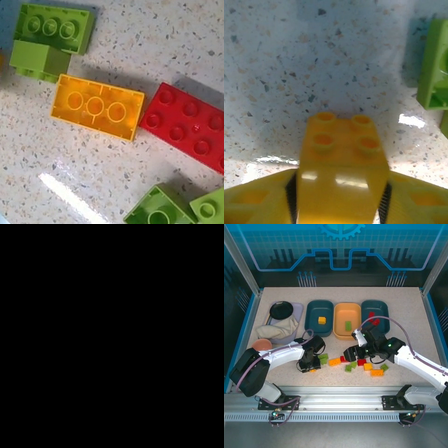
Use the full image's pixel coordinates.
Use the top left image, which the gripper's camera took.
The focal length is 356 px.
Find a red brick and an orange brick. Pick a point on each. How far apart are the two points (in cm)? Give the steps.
Red brick: at (202, 130), depth ≈ 20.3 cm
Orange brick: at (98, 106), depth ≈ 23.6 cm
Gap in the image plane ≈ 5.9 cm
Depth gap = 23.6 - 20.3 = 3.3 cm
Total distance = √(gap in the image plane² + depth gap²) = √(5.9² + 3.3²) = 6.8 cm
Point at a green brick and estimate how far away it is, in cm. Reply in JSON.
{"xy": [52, 28], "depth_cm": 27.3}
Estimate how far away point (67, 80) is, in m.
0.250
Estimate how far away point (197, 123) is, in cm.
20.5
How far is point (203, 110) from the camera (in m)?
0.205
